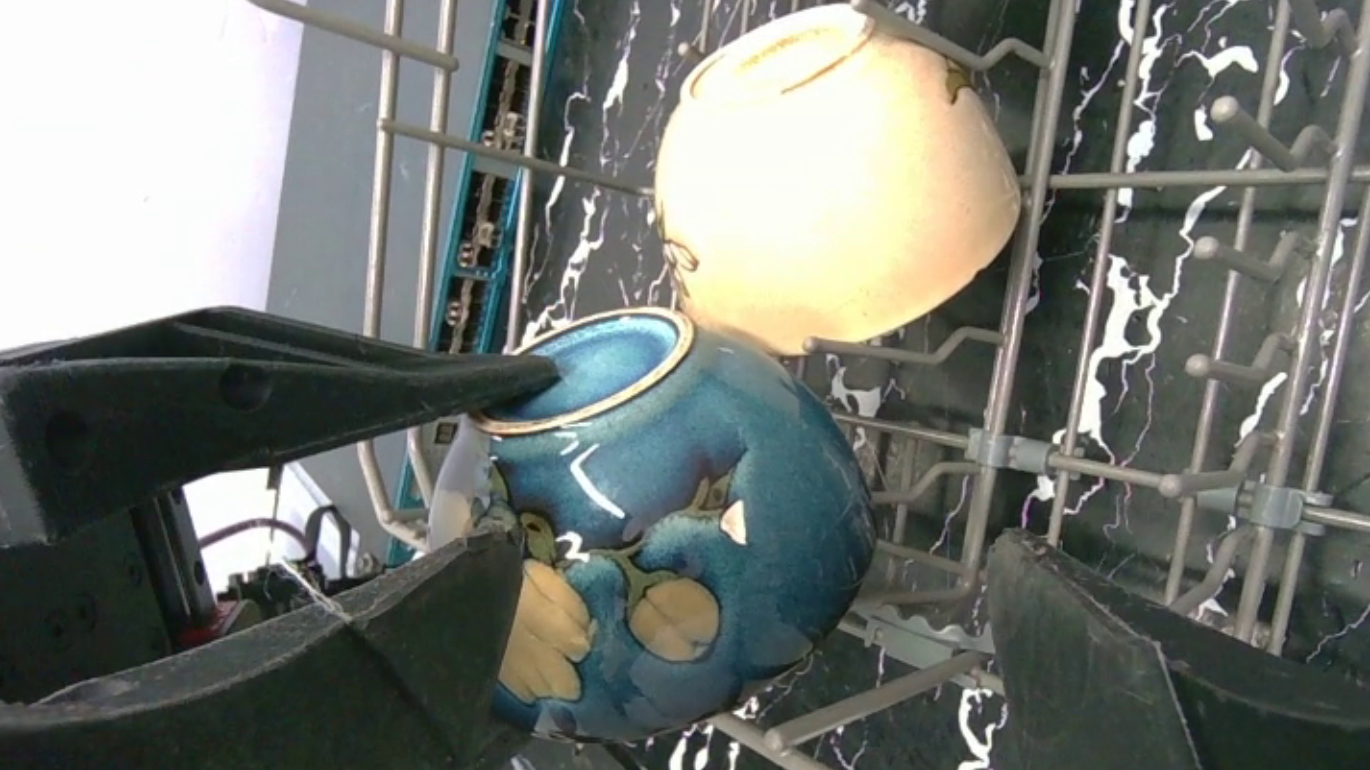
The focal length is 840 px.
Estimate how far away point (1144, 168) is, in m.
0.28
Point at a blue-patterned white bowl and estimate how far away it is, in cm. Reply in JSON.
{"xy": [673, 477], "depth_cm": 18.5}
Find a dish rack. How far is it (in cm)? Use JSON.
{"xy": [1296, 154], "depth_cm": 25.2}
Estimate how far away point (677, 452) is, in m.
0.19
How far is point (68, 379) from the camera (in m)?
0.11
